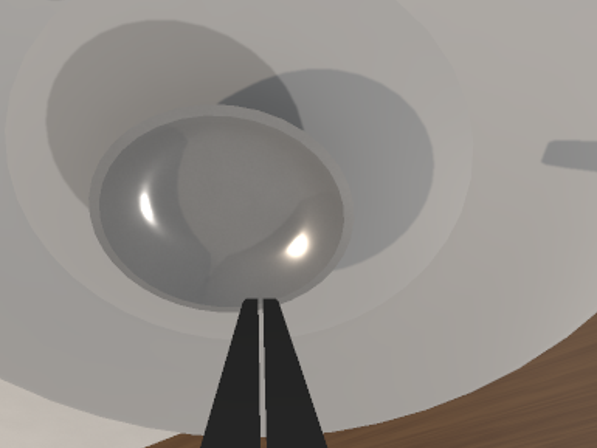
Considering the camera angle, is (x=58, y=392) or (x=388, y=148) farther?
(x=58, y=392)

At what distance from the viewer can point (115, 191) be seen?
0.123 m

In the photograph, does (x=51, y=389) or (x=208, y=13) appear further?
(x=51, y=389)

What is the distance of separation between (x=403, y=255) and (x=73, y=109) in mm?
124

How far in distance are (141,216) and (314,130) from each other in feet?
0.206

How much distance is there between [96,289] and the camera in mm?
167

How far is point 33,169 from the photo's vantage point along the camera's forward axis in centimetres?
13.0

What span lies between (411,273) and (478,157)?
0.054 m

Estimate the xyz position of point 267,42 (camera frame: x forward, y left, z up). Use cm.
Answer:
(11.1, 0.8, 4.9)

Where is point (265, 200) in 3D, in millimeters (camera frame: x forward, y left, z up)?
(139, 11, 8)

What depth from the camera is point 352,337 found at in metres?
0.191

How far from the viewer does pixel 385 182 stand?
0.468 ft

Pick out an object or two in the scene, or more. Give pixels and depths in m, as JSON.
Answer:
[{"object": "bowl", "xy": [220, 208], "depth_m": 0.140}, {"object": "plate", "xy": [314, 25], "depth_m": 0.109}]

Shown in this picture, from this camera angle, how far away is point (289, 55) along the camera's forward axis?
0.114 metres

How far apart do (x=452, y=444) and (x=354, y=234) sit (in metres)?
0.194

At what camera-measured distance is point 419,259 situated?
0.546 feet

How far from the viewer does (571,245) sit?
0.494 ft

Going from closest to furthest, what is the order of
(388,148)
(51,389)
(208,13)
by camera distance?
(208,13), (388,148), (51,389)
